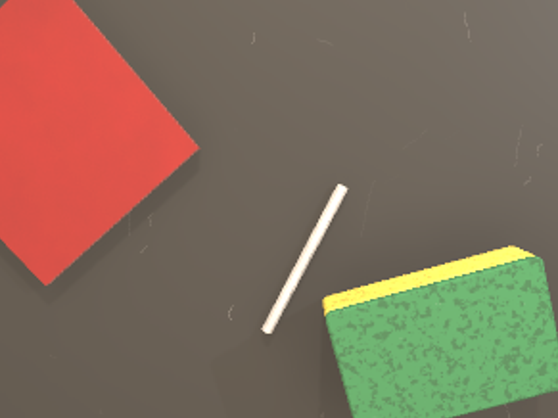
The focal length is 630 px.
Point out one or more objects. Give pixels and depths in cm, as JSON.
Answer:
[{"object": "tile", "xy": [45, 129], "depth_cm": 29.9}, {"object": "sponge", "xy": [445, 342], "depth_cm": 27.2}]

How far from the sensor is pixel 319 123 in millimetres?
302

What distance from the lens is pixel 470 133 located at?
11.79 inches

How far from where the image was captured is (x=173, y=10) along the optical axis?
300 millimetres

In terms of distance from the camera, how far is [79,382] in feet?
1.04

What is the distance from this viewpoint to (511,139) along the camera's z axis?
0.30 meters

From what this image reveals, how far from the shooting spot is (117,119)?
298 mm

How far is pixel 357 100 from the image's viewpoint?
0.30 metres

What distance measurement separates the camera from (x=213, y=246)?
0.31m
